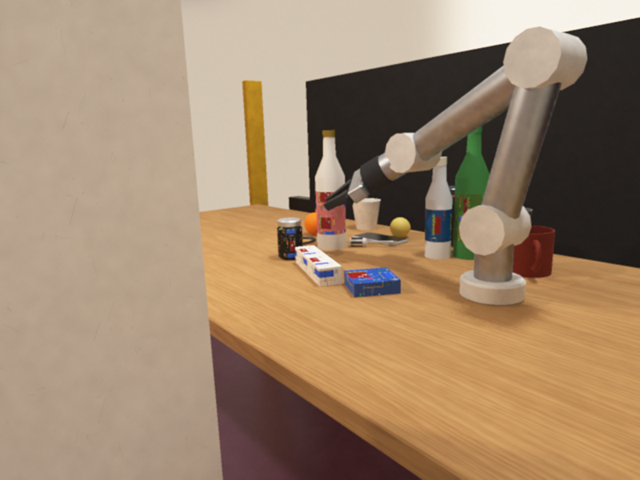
The z-distance from the camera to the mug at 535,254 is 0.892 metres.
Going straight from the mug at 535,254 to the ball at 400,227 covers 0.430 metres.
The cup at 366,214 and the phone at 382,238 sit about 0.160 metres from each other.
